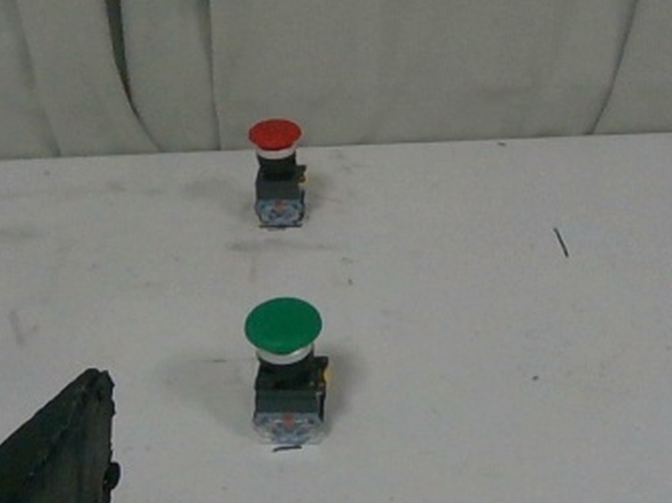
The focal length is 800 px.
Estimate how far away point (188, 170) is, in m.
0.692
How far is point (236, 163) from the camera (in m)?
0.701
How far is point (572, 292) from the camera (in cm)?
53.5
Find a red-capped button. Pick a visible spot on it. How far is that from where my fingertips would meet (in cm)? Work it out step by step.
Where the fingertips would meet: pixel (406, 373), depth ≈ 10.0 cm
Red-capped button: pixel (272, 133), depth ≈ 58.2 cm
Forward = object depth − fingertip depth = 58.2 − 10.0 = 48.2 cm
Right of the fingertips ≈ -5.9 cm
Down from the fingertips ≈ -6.6 cm
Straight-line distance = √(forward² + right² + down²) = √(48.2² + (-5.9)² + (-6.6)²) = 49.0 cm
